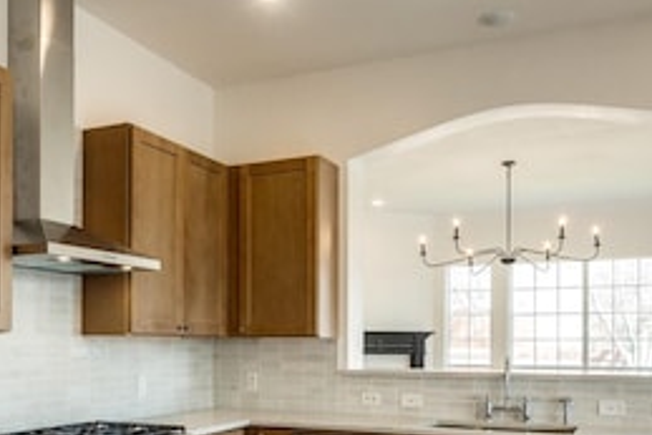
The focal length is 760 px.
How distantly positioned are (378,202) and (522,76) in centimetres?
440

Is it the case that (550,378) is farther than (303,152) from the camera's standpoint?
No

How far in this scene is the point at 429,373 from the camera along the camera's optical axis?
164 inches

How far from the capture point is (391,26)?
164 inches

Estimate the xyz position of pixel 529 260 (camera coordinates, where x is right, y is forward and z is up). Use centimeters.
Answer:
(229, 868, -53)

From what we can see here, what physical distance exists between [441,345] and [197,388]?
5.10 m

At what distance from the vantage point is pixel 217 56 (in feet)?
14.9

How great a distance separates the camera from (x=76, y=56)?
390 centimetres

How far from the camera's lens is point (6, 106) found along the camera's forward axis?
9.92 feet

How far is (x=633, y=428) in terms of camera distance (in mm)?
3733

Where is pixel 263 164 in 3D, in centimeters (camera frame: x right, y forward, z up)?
(-38, 453, 29)

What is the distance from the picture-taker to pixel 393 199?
853 cm

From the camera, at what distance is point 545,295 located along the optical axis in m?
8.92

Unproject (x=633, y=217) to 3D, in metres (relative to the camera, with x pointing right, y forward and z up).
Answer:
(3.45, 8.80, -0.05)

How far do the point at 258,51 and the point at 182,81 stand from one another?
57cm

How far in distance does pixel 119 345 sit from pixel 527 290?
609 centimetres

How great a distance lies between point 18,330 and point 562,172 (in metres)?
5.46

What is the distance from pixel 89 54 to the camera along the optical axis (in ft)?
13.1

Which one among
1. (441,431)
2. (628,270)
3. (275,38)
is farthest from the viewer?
(628,270)

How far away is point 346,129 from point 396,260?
15.1ft

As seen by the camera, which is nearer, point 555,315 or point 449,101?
point 449,101

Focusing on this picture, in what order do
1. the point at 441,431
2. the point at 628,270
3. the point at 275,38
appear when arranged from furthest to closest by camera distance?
the point at 628,270
the point at 275,38
the point at 441,431

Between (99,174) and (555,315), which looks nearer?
(99,174)
